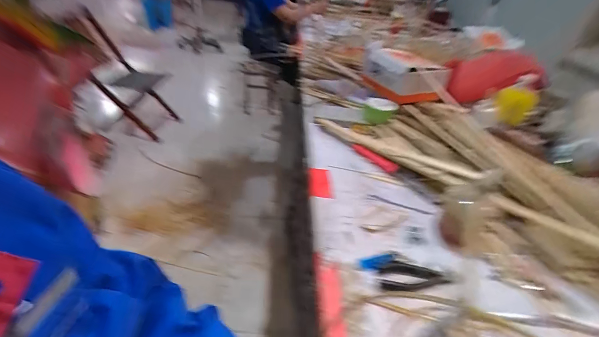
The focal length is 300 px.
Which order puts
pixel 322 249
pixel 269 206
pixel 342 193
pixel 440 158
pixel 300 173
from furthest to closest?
pixel 269 206, pixel 300 173, pixel 440 158, pixel 342 193, pixel 322 249

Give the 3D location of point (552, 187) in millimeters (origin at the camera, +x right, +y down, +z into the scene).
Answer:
(607, 45, 712)

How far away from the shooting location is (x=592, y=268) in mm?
570

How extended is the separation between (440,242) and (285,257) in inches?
33.42

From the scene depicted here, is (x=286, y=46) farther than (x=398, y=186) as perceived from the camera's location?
Yes

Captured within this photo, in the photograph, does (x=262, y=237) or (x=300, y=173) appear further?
(x=262, y=237)

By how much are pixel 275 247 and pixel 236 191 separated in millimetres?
464

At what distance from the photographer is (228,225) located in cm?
157.3

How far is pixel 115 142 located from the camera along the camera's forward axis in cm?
190.3

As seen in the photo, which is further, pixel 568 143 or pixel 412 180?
pixel 568 143

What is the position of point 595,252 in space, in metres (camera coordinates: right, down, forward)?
(0.585, 0.166, 0.585)

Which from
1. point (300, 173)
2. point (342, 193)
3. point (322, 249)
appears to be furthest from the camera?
point (300, 173)

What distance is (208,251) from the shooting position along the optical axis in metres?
1.402

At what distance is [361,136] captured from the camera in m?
0.934

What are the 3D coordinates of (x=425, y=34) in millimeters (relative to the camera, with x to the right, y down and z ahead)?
(862, -917, 2032)

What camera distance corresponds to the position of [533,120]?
108.7cm

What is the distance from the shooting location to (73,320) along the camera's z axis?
209 mm

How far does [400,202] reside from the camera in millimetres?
696

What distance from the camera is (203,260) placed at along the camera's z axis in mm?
1352

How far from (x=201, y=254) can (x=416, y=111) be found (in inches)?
43.44

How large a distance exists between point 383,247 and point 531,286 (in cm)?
27.0

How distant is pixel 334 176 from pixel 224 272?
816 millimetres

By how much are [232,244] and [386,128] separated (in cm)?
93.7
